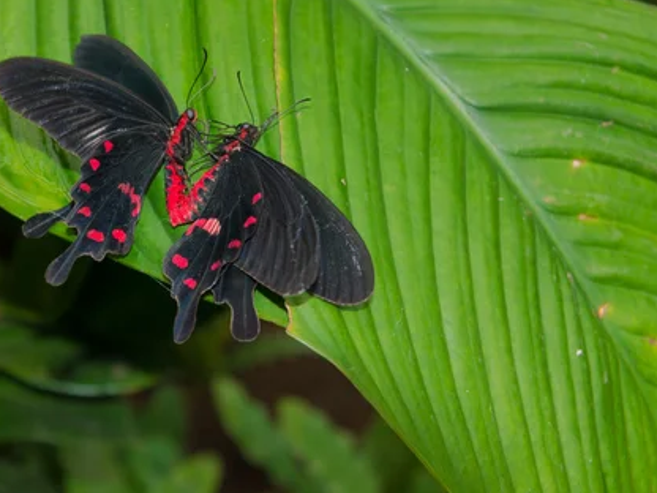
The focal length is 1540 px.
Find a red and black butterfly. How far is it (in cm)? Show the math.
Location: (105, 139)
Opposite edges: (79, 41), (130, 247)
Apparent span = √((130 − 79)² + (247 − 41)²) = 212 px
True span ≈ 5.6 cm
Distance from the camera = focal length × true span ÷ apparent span = 1540 × 5.6 ÷ 212 = 40.7 cm
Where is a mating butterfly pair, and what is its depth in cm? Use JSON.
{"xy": [215, 209], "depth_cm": 40.7}
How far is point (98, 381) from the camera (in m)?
0.53
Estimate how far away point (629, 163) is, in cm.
42.0
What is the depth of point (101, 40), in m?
0.41
